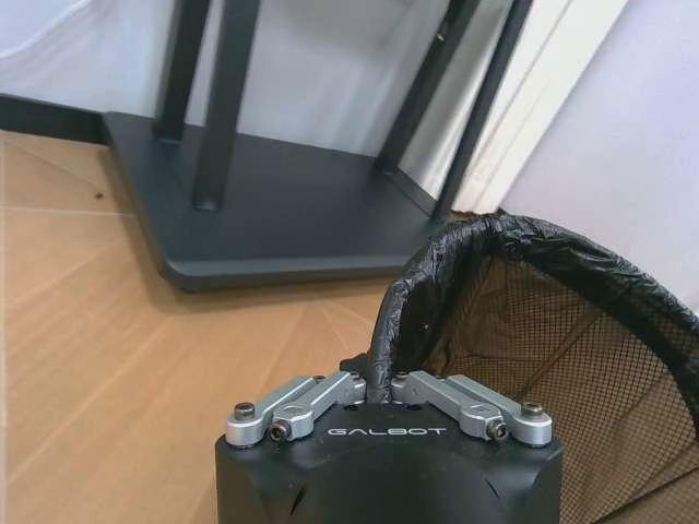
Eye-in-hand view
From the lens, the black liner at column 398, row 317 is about 0.202 meters away.
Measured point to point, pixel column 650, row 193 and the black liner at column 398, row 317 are 1.130 meters apart.
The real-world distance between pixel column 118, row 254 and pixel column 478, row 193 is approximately 0.975 meters.
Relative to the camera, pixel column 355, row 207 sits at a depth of 0.828 meters.
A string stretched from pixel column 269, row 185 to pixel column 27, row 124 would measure 0.413 meters.
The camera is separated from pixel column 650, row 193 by 1.052 meters.
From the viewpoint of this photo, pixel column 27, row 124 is 0.718 meters away.
